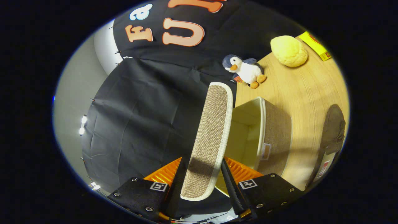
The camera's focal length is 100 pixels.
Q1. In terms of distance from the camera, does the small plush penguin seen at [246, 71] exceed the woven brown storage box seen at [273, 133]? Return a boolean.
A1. true

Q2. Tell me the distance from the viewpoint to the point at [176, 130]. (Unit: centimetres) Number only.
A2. 78.3

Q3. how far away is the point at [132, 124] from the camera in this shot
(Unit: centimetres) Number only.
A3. 71.8

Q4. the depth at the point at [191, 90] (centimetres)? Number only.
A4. 90.4

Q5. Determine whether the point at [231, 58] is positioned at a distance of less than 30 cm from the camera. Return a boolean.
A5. false

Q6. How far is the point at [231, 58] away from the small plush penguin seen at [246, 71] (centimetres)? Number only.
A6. 9.7

